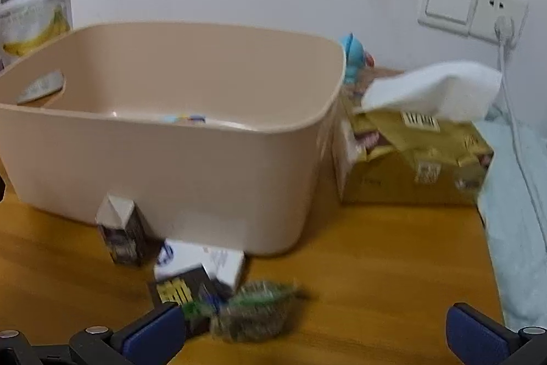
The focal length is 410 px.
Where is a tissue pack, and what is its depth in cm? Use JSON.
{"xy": [390, 155], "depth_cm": 32.4}
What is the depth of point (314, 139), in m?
0.243
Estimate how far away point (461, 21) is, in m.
0.568
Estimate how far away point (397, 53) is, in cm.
62.0
